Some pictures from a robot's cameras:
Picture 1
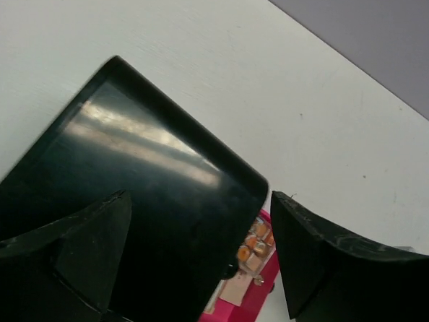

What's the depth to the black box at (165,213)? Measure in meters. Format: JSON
{"result_m": 0.234}
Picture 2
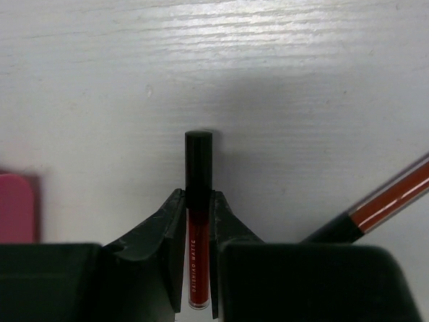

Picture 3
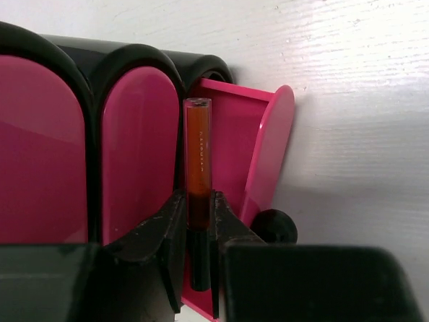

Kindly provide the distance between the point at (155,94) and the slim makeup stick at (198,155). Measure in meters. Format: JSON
{"result_m": 0.036}
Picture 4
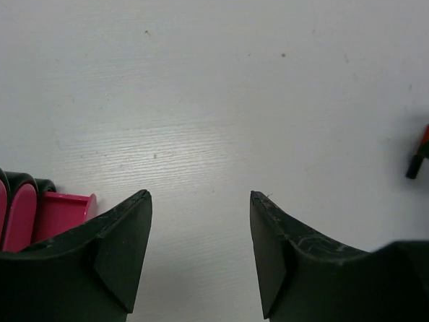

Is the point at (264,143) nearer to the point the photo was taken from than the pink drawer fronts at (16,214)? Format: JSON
{"result": false}
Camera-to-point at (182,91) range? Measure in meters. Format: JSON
{"result_m": 0.395}
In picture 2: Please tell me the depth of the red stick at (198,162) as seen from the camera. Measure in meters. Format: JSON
{"result_m": 0.131}
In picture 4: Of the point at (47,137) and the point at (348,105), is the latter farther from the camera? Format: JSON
{"result": true}
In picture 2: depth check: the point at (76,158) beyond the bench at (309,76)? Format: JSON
{"result": true}
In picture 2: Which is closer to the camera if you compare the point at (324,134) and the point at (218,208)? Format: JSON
{"result": "point at (218,208)"}
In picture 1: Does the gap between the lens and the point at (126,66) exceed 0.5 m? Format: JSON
{"result": false}
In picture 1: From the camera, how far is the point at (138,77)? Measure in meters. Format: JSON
{"result_m": 0.238}
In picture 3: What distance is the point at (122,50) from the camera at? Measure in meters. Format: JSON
{"result_m": 0.118}
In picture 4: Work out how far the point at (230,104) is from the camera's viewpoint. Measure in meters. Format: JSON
{"result_m": 0.408}
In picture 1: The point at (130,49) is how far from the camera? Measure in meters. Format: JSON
{"result_m": 0.412}
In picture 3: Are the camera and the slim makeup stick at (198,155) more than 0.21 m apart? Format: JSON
{"result": false}
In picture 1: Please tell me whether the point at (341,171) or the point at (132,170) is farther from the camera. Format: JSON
{"result": "point at (341,171)"}
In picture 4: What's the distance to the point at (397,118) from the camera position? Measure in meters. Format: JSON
{"result_m": 0.469}
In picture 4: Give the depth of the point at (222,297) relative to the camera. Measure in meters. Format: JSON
{"result_m": 0.360}
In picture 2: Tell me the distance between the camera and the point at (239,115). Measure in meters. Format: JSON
{"result_m": 0.144}
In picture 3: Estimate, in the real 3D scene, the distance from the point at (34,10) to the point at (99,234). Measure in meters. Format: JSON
{"result_m": 0.322}
